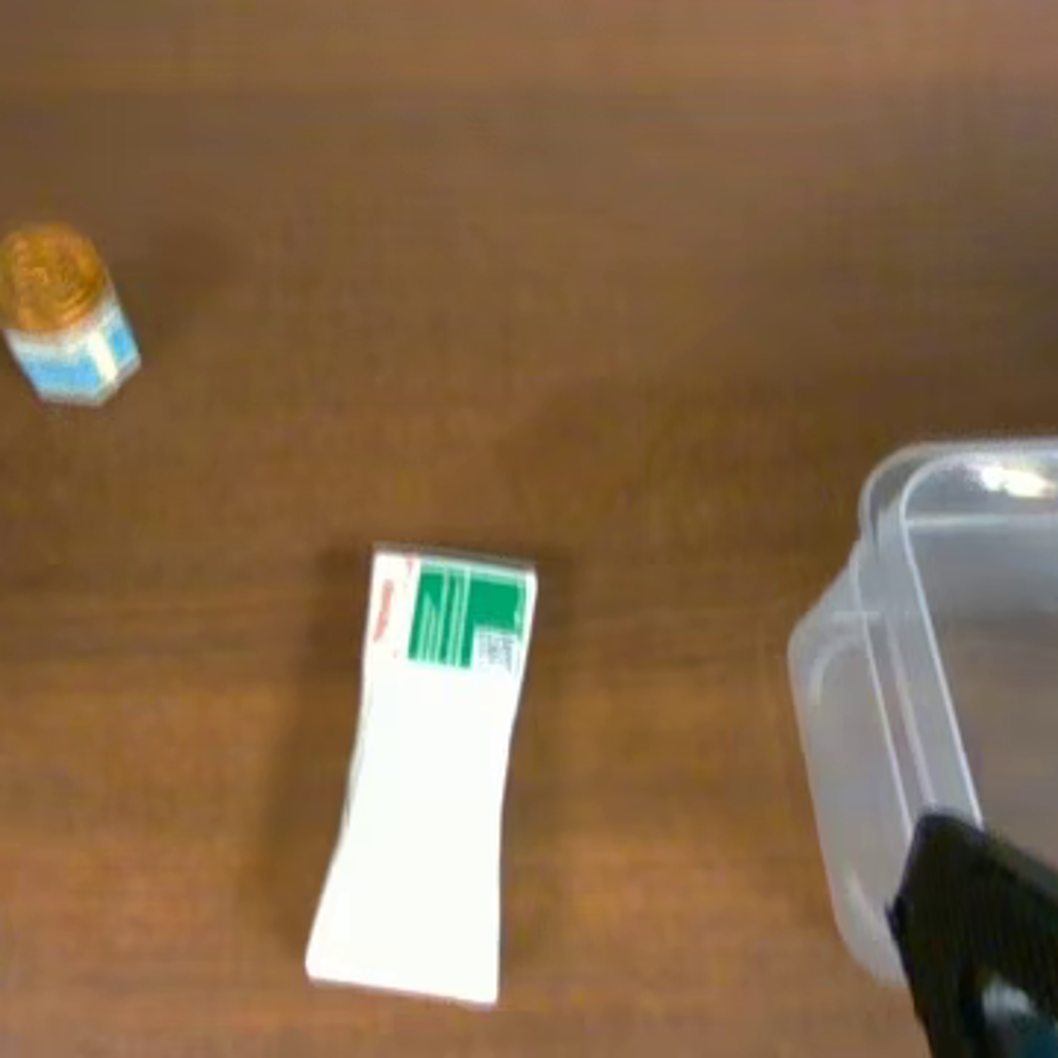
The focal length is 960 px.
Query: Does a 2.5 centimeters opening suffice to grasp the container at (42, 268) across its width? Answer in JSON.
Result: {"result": false}
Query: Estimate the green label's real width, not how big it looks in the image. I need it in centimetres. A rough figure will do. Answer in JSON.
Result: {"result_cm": 3}
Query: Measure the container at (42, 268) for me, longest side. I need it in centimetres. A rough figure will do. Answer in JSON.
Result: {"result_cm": 6}
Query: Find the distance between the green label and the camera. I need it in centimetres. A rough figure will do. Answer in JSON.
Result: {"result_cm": 29}
